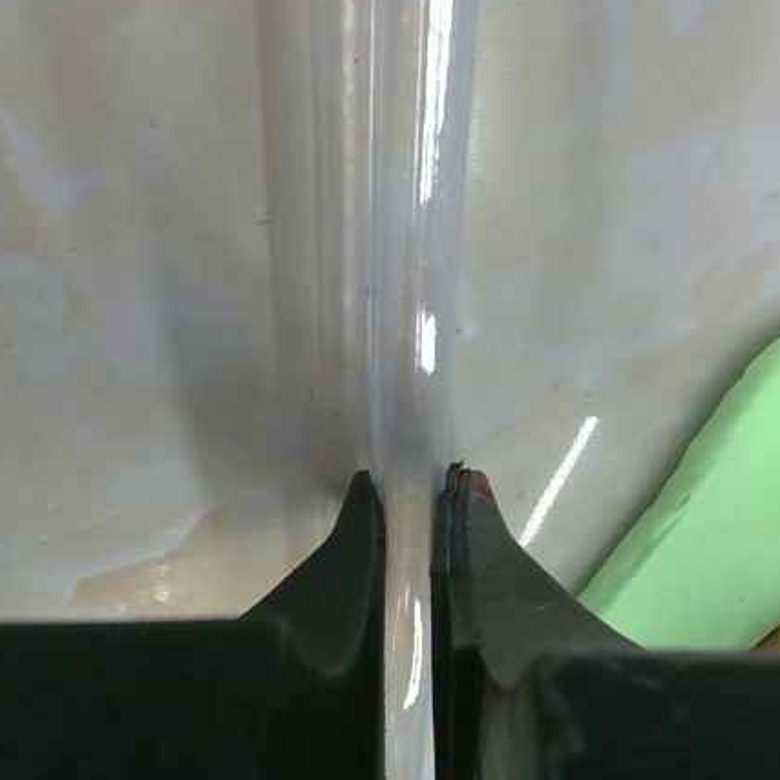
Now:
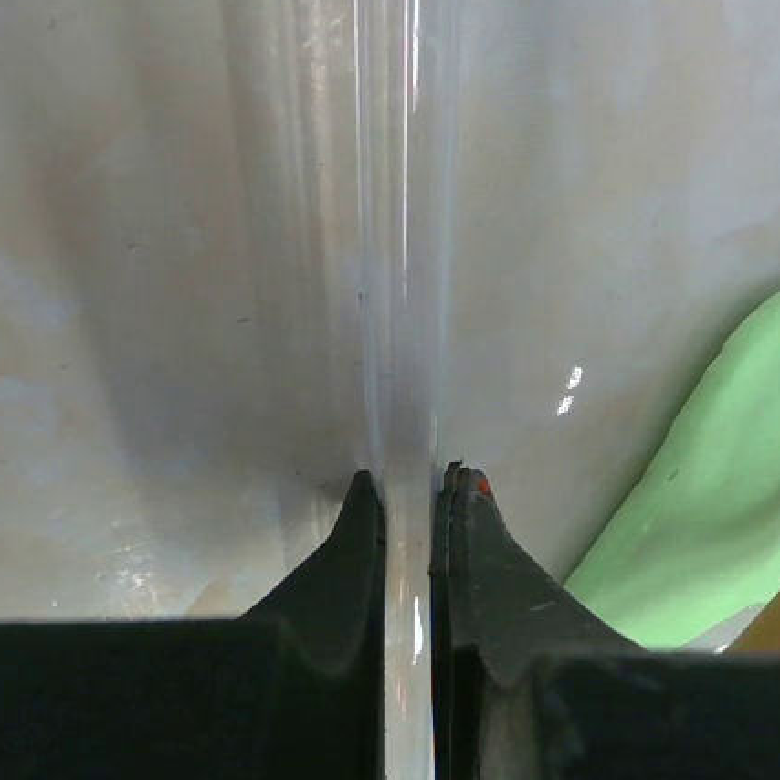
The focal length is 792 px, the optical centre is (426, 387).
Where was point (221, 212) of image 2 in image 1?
[247, 100]
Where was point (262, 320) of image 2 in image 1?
[283, 224]
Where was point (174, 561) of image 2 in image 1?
[177, 478]
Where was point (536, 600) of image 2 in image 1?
on the gripper
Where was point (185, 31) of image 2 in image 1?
out of view
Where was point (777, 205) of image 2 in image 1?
out of view
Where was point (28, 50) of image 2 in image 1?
out of view
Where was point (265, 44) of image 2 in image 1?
out of view
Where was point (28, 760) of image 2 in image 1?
on the gripper
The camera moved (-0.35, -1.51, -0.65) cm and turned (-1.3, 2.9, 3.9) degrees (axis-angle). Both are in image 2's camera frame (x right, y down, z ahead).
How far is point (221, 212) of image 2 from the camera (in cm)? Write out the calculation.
Same point in image 1: (247, 100)
Lens distortion: small
Without the rotation = (247, 100) rotated by (1.3, -2.9, -3.9) degrees = (182, 90)
Shift in y = 90 - 212 = -122 px
Pixels from centre = 90 - 387 = -297 px
Depth = (focal length * move down - pixels from centre * move ahead) / shift = (792 * (-1.51) - (-297) * (-0.65)) / (-122) = (-1195.92 - 193.05) / (-122) = -1388.97 / (-122) = 11.4 cm
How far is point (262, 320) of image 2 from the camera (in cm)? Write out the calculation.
Same point in image 1: (283, 224)
Lens distortion: small
Without the rotation = (283, 224) rotated by (1.3, -2.9, -3.9) degrees = (229, 215)
Shift in y = 215 - 320 = -105 px
Pixels from centre = 215 - 387 = -172 px
Depth = (focal length * move down - pixels from centre * move ahead) / shift = (792 * (-1.51) - (-172) * (-0.65)) / (-105) = (-1195.92 - 111.8) / (-105) = -1307.72 / (-105) = 12.5 cm
